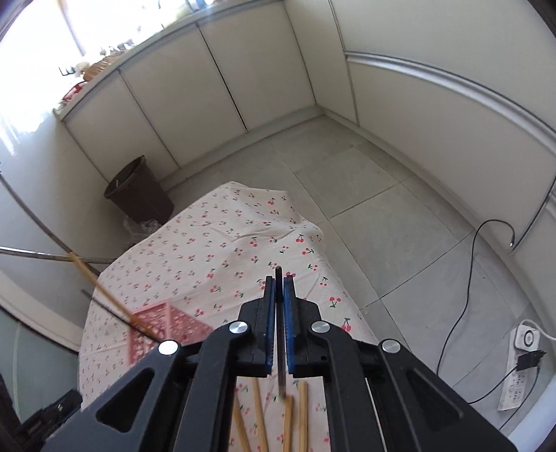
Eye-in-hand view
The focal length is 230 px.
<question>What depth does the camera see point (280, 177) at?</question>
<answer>903 millimetres</answer>
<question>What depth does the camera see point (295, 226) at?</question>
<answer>390 millimetres</answer>
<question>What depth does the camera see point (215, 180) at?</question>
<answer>1059 millimetres</answer>
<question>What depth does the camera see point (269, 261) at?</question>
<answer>337 millimetres</answer>
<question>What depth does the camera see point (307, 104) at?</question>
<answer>1080 millimetres</answer>
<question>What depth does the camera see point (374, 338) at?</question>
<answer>231 millimetres</answer>
